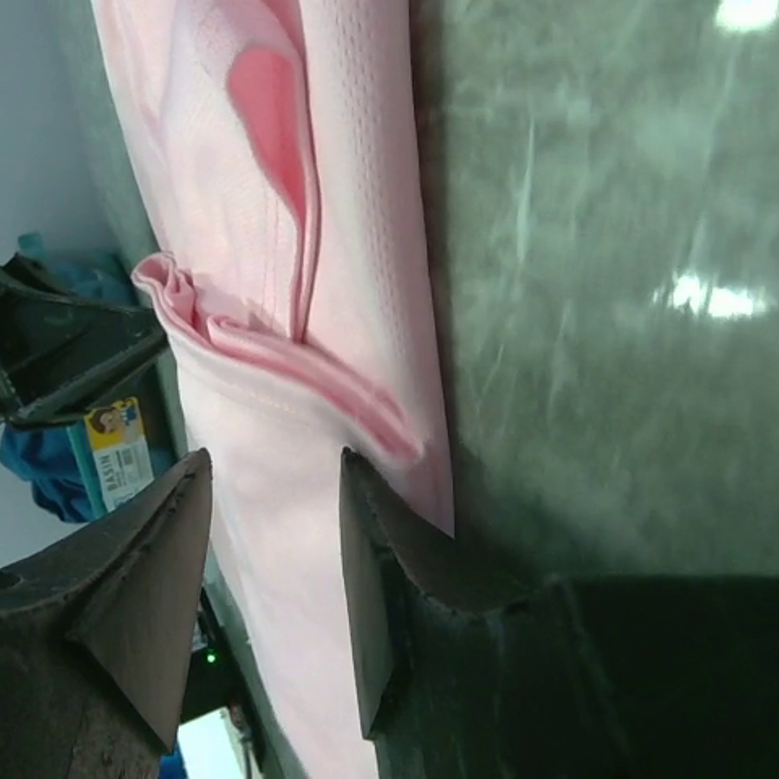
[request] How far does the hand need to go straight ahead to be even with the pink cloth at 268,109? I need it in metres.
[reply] Around 0.036 m.
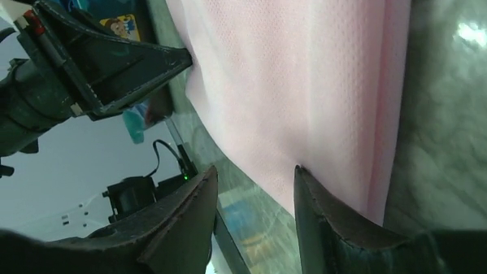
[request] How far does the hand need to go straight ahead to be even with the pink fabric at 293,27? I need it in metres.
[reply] Around 0.021 m.
